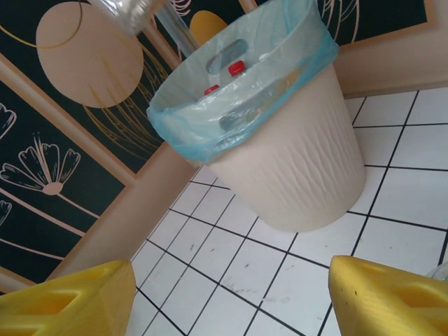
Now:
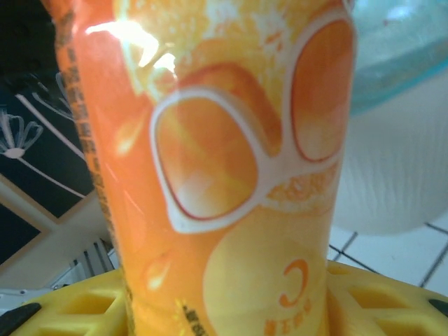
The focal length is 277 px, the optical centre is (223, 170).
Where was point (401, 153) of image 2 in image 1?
[293, 161]
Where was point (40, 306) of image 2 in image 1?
on the gripper
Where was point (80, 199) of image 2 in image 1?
[60, 261]
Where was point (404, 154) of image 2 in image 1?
[296, 161]
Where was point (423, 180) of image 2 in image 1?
[323, 177]
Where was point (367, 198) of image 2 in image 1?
[287, 202]
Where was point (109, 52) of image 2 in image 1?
out of view
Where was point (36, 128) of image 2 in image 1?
[6, 205]
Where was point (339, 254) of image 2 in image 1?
[286, 254]
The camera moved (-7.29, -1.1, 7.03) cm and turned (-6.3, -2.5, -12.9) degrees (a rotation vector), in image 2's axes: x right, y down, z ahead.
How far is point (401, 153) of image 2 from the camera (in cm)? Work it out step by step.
Match in image 1: (293, 161)
Lens distortion: small
With the camera's turn undone = (293, 161) rotated by (6.3, 2.5, 12.9) degrees = (310, 148)
Shift in x = 310 - 401 = -91 px
Pixels from centre = 310 - 223 = 87 px
Depth = (focal length · move right - pixels from centre · move ahead) / shift = (277 · (-7.29) - 87 · 7.03) / (-91) = (-2019.33 - 611.61) / (-91) = -2630.94 / (-91) = 28.9 cm
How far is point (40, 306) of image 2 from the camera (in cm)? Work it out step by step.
Match in image 1: it moves with the camera, so can't triangulate
Depth ≈ 6.2 cm
